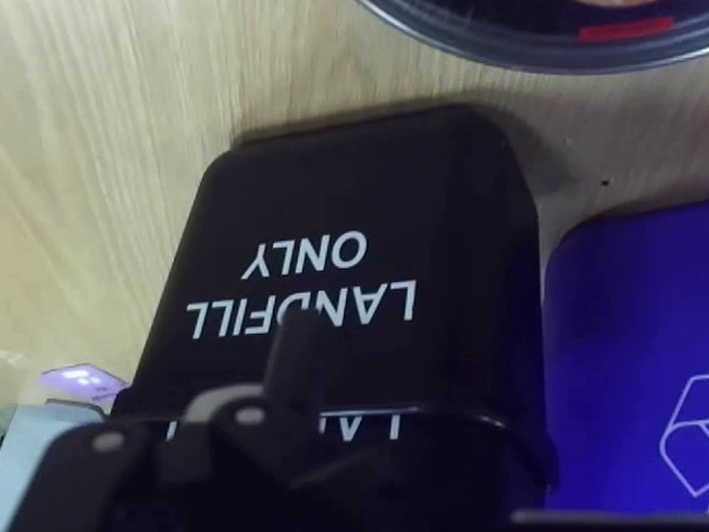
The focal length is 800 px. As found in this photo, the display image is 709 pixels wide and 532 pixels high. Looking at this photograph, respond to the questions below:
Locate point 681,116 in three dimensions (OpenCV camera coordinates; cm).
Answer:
(15.9, -7.3, 37.9)

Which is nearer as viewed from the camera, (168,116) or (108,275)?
(168,116)

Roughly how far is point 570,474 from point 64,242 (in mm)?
402

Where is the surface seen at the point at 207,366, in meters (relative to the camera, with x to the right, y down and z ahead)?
(-0.059, 0.040, 0.327)

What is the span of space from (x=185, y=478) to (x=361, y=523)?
0.035 m

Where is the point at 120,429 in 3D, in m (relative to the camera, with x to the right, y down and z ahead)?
(-0.032, 0.022, 0.111)

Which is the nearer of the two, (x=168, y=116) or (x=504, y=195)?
(x=504, y=195)

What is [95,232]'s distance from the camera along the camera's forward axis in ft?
1.895

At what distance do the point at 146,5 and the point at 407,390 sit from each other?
22.5 centimetres

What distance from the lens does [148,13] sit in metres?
0.381

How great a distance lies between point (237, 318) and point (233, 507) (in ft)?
0.726

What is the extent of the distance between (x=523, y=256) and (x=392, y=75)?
109 mm

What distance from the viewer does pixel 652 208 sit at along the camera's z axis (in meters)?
0.444

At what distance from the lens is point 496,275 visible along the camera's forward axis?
1.049ft

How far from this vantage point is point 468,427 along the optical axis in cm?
27.4

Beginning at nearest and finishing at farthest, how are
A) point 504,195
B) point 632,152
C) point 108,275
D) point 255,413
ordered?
point 255,413 → point 504,195 → point 632,152 → point 108,275

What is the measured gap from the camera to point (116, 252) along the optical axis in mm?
598

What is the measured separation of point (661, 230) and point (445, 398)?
206mm

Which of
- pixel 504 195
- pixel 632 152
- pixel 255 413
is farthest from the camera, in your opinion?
pixel 632 152

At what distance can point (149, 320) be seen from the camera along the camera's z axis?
697 mm

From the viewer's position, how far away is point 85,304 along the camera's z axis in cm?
68.9

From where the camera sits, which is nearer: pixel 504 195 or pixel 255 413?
pixel 255 413

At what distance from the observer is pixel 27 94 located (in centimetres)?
45.1
